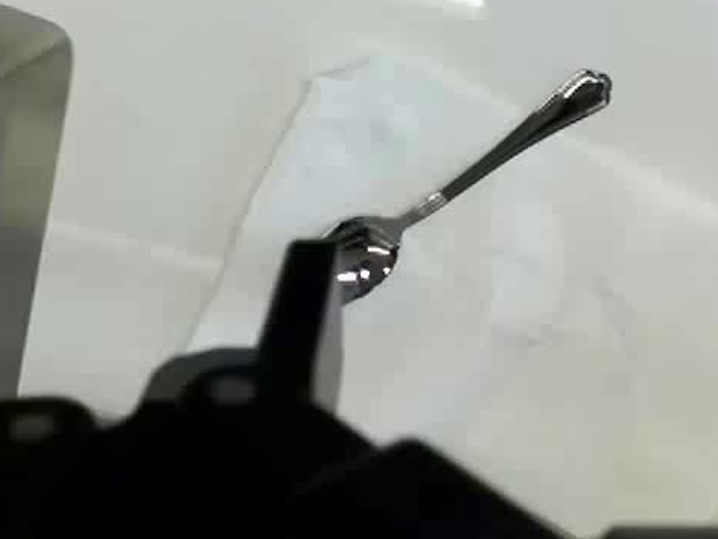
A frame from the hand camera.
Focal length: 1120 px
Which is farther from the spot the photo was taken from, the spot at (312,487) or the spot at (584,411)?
The spot at (584,411)

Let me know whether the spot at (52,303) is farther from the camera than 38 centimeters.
Yep

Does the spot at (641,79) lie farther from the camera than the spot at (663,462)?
Nope

